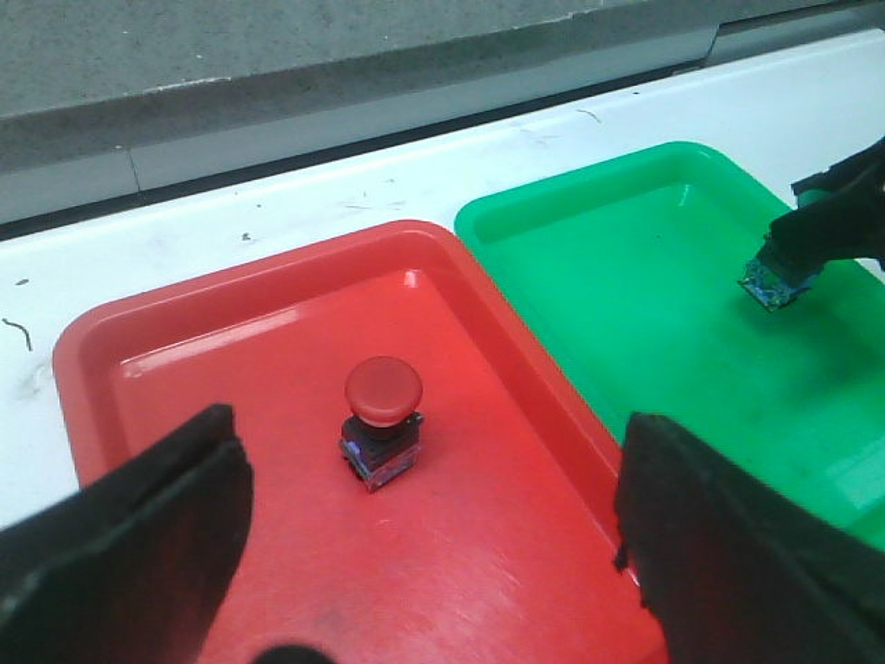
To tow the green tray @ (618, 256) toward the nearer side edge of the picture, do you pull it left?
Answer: No
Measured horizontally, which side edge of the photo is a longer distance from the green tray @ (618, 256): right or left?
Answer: Left
